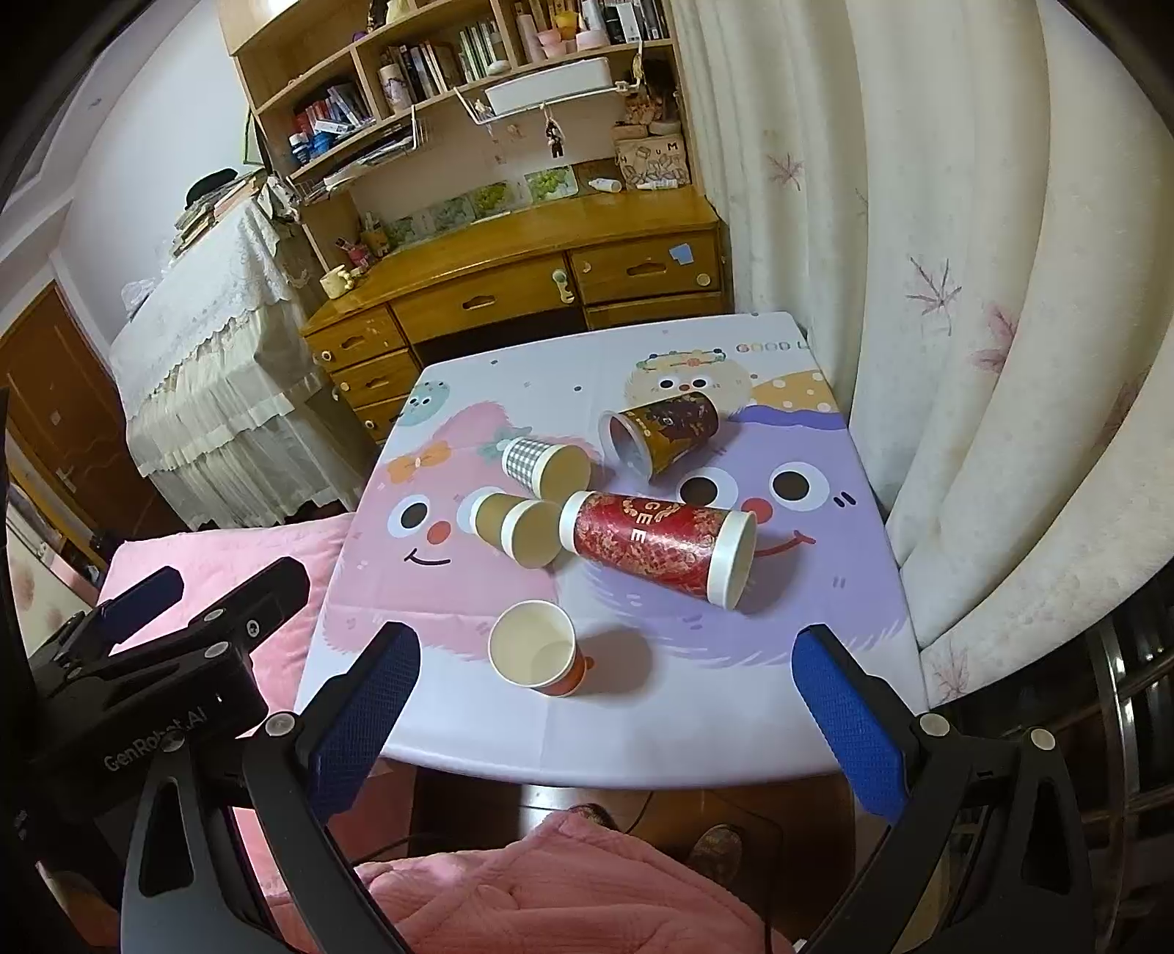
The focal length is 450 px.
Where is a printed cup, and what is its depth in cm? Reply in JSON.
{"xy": [698, 551], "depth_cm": 38.1}
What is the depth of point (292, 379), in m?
1.281
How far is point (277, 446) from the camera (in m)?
1.441
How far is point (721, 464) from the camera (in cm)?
53.4
